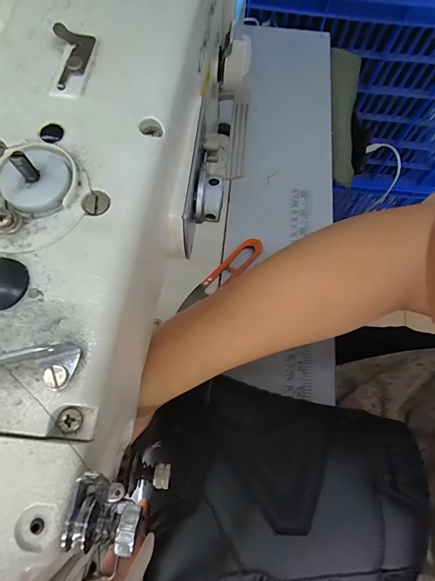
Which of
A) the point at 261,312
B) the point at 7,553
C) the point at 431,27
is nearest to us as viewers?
the point at 7,553

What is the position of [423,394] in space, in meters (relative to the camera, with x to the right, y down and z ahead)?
(0.272, 0.137, 0.457)

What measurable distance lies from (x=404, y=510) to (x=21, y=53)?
350 mm

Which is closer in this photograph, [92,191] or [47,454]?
[47,454]

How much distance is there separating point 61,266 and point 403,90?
0.702 m

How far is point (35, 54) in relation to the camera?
170 millimetres

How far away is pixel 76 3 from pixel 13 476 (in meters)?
0.226

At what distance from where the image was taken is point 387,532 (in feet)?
0.765

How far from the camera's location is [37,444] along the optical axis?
0.382ft

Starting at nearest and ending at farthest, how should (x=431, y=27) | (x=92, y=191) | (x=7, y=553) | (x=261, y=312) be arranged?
(x=7, y=553) < (x=92, y=191) < (x=261, y=312) < (x=431, y=27)

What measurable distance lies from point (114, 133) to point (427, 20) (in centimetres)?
56.3

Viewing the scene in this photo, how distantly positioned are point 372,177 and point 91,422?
2.960 feet

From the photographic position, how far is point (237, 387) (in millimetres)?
270

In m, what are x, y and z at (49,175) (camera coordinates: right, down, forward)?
(-0.070, -0.048, 0.142)

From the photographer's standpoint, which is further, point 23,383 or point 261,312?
point 261,312

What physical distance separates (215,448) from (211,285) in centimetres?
17.5

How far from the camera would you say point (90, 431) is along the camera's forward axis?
0.411 feet

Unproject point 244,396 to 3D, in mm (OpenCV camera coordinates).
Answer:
(21, 81, 265)

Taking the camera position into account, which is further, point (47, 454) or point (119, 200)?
point (119, 200)

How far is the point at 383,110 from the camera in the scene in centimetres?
64.6

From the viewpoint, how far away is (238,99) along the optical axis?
367mm

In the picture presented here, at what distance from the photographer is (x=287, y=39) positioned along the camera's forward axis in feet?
1.592

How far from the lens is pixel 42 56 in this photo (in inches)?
6.67
